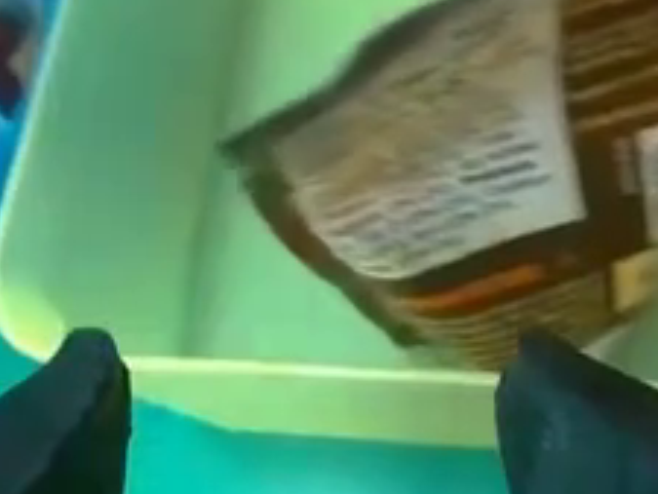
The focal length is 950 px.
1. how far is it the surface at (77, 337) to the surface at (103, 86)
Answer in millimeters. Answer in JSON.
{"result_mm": 114}
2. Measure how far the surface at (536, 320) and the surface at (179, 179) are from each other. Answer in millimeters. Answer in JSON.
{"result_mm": 104}
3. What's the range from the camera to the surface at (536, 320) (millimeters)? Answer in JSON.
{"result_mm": 167}
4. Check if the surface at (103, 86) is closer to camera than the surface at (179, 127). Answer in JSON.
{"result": true}
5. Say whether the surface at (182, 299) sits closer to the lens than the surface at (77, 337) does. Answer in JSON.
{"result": false}
